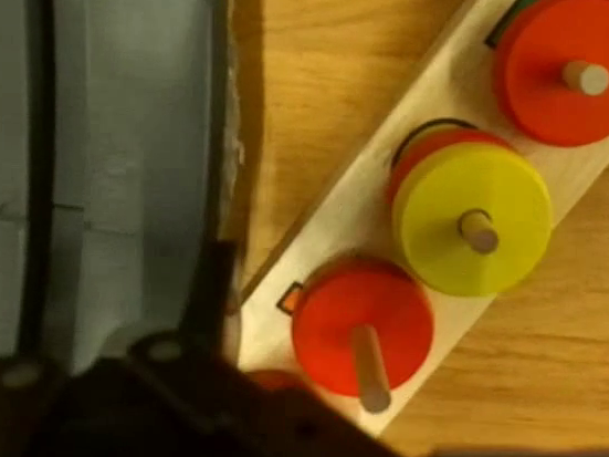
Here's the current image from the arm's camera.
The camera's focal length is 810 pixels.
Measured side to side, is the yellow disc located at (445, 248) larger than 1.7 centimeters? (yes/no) Yes
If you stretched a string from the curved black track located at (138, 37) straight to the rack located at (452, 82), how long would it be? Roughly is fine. 8 centimeters
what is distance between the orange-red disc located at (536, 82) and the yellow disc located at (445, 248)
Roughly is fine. 4 centimeters
